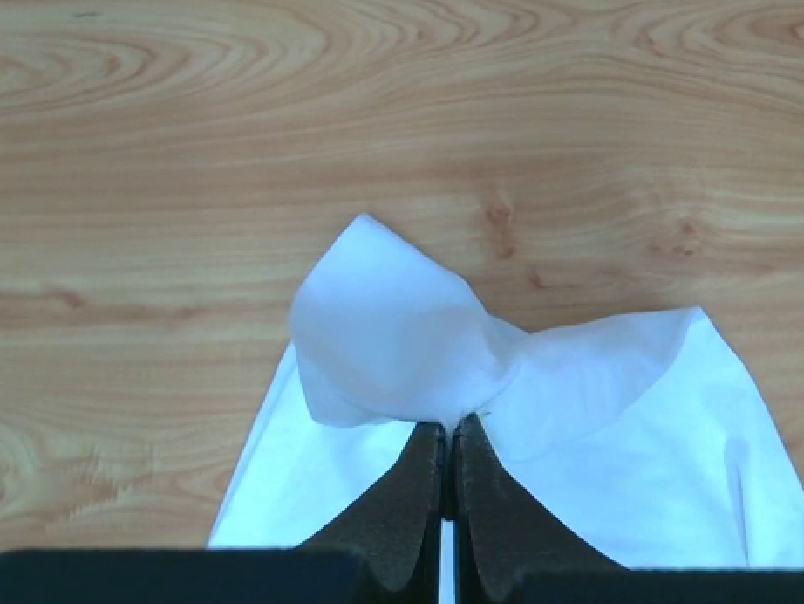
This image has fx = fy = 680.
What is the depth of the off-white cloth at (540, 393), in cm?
32.9
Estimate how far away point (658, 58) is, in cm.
32.7
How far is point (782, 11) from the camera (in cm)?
32.6
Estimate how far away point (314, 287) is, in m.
0.328
